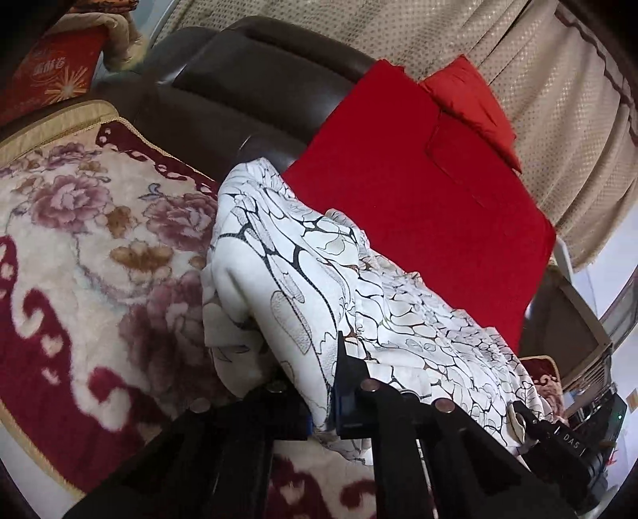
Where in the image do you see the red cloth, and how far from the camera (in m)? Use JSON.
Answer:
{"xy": [419, 208], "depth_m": 0.531}

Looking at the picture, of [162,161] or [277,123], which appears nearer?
[162,161]

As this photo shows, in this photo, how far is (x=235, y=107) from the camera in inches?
18.39

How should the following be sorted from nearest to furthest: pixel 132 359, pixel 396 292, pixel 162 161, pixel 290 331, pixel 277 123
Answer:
pixel 290 331 → pixel 132 359 → pixel 396 292 → pixel 162 161 → pixel 277 123

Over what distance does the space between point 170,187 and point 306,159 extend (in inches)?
10.80

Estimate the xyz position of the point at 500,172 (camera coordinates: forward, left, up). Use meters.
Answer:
(0.539, -0.545, 0.301)

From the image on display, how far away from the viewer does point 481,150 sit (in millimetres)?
526

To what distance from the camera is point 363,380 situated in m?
0.085

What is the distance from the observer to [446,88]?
49.8 cm

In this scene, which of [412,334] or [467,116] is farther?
[467,116]

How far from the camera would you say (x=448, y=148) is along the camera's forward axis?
1.726 feet

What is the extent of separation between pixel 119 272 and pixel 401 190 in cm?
54.4

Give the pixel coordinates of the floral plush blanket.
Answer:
(80, 239)

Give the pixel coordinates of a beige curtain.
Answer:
(538, 80)

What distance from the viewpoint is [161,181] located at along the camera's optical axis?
30.6cm

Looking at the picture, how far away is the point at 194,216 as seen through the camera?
0.953ft

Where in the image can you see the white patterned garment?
[319,279]

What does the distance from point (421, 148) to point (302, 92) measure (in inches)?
12.78

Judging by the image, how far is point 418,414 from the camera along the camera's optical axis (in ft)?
0.216

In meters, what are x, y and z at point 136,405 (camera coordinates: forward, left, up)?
(0.110, 0.121, -0.088)

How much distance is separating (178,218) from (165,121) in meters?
0.364
